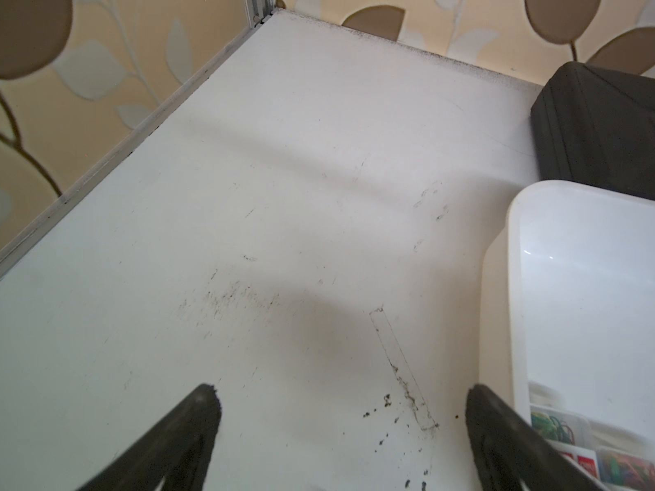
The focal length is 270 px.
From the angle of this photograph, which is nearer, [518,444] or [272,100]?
[518,444]

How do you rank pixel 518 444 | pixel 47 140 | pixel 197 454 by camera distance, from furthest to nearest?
pixel 47 140 > pixel 197 454 > pixel 518 444

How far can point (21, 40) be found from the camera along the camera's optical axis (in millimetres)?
251

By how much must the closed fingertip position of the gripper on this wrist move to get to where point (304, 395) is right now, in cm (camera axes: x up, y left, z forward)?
(-4.8, 2.1, 9.8)

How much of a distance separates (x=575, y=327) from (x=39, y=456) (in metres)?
0.38

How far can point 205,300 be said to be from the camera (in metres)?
0.22

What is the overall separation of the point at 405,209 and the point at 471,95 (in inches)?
8.36

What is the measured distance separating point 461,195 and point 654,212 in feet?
0.45

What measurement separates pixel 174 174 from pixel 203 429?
0.835ft

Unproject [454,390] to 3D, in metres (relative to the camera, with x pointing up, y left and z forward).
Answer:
(-0.099, -0.093, 0.194)

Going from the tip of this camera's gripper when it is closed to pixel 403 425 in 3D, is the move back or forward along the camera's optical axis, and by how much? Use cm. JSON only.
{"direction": "forward", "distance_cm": 8.9}

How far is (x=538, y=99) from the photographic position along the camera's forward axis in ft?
1.03

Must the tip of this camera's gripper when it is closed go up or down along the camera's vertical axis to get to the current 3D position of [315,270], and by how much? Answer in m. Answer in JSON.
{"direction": "up", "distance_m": 0.030}

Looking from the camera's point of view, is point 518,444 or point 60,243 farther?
point 60,243

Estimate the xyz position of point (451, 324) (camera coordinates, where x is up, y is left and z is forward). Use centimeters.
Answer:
(-6.0, -10.1, 21.6)

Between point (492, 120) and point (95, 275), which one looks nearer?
point (95, 275)

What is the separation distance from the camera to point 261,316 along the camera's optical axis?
0.22 meters

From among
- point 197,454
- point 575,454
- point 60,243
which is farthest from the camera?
point 60,243

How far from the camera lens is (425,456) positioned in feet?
0.58

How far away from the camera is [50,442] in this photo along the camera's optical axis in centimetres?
18.2

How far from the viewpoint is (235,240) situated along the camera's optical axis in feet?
0.82

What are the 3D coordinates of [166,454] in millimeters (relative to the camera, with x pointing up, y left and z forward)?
(-49, 40, 71)

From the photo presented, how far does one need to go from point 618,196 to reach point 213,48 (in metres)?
0.53

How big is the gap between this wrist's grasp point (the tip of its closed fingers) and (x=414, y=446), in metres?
0.12

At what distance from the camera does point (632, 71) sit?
0.34 metres

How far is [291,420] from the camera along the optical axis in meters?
0.19

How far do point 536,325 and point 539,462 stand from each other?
0.638ft
